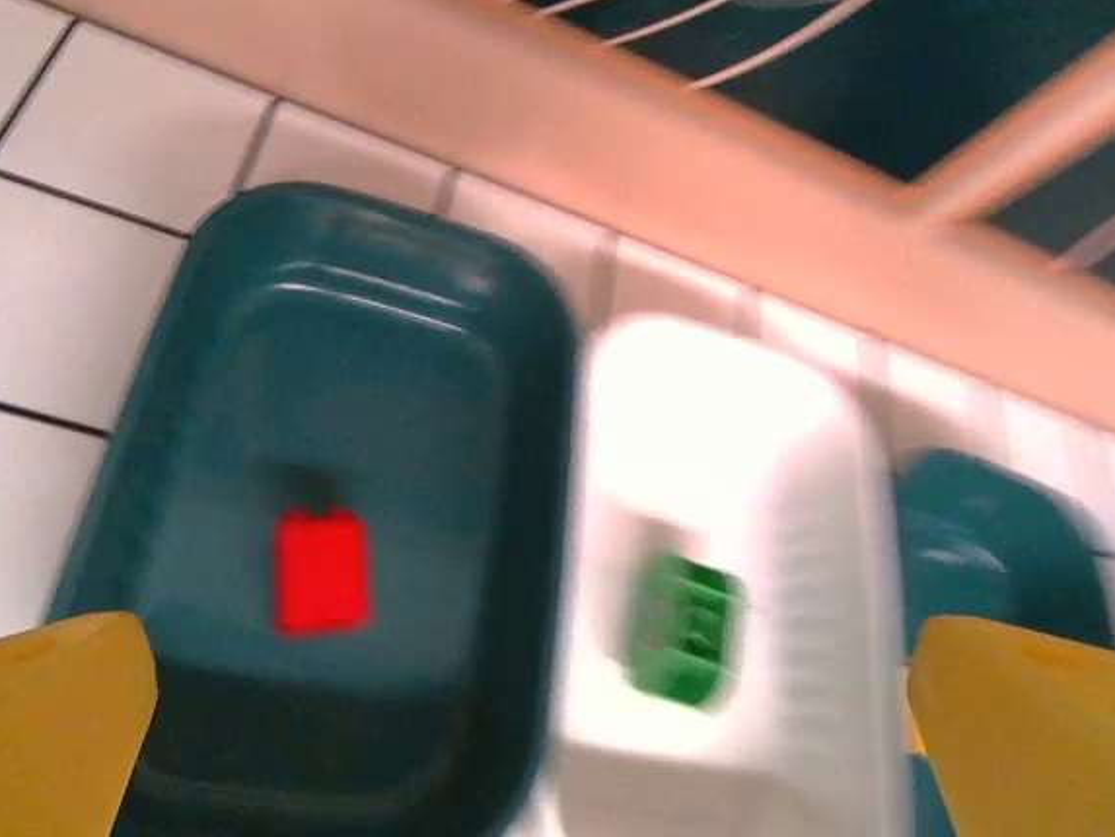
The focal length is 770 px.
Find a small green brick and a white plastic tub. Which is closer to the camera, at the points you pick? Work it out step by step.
Small green brick: pixel (685, 621), depth ≈ 32.6 cm
White plastic tub: pixel (728, 458), depth ≈ 41.6 cm
Compare the depths: 32.6 < 41.6
Closer: small green brick
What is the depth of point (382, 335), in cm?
36.5
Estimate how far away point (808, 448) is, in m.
0.393
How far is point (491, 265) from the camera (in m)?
0.340
